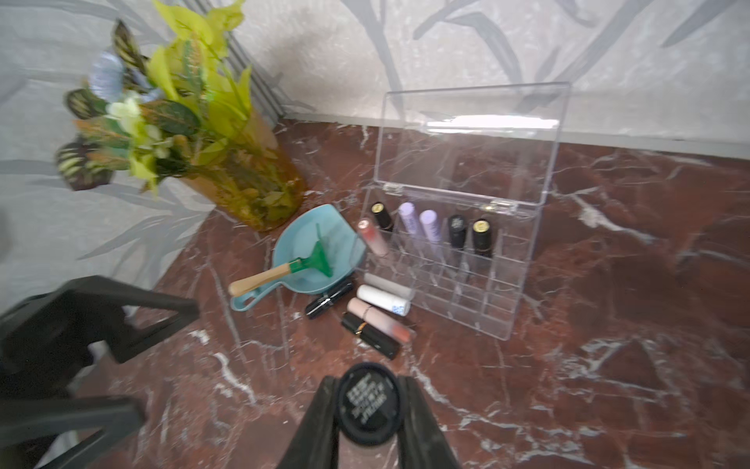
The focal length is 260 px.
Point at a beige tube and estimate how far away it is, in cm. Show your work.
Pixel: (379, 319)
Endpoints: (349, 301), (411, 339)
Span in pixels = √((411 - 349)² + (339 - 301)²) = 73 px
True span ≈ 9.1 cm
Depth = focal length · true span / span in pixels = 260 · 9.1 / 73 = 32.4 cm
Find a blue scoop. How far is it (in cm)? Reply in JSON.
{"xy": [295, 243], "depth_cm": 45.9}
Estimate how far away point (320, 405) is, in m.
0.08
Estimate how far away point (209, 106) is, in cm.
36.9
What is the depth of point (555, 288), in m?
0.28
